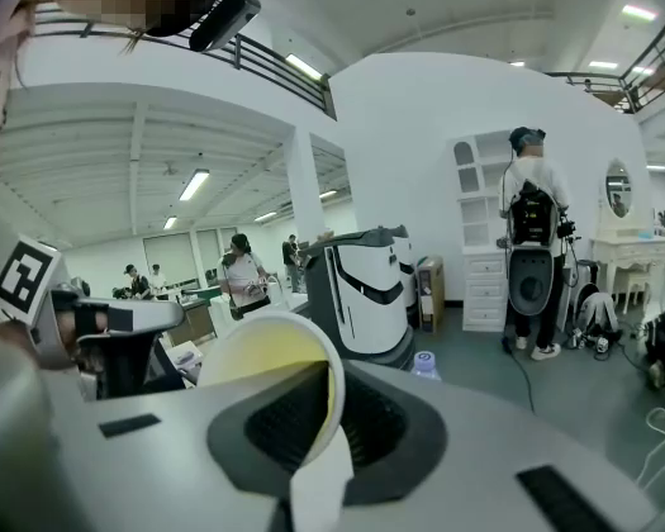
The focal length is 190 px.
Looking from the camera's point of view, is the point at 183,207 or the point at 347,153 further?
the point at 183,207

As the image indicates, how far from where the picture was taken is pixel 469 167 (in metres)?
1.509

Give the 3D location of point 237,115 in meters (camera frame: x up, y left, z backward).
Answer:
(1.374, 0.870, -1.368)

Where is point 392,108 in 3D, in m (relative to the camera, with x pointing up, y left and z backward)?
(1.991, -0.749, -1.936)

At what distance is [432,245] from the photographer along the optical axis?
204.8 centimetres

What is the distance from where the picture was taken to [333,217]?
208.59 inches

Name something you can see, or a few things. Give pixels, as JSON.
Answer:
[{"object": "cup", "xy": [260, 369]}]

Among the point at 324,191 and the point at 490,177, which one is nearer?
the point at 490,177

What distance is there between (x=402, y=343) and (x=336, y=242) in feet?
2.869

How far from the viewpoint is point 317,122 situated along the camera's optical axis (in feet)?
6.806

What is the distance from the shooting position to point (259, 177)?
10.438 ft

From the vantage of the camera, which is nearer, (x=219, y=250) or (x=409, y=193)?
(x=409, y=193)

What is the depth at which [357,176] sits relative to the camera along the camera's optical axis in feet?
8.014

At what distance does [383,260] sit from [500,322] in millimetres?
1275

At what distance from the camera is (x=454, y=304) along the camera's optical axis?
6.562 feet

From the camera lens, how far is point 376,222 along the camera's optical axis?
2416 millimetres

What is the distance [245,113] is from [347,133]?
4.987ft

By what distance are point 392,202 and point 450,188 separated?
0.702 meters
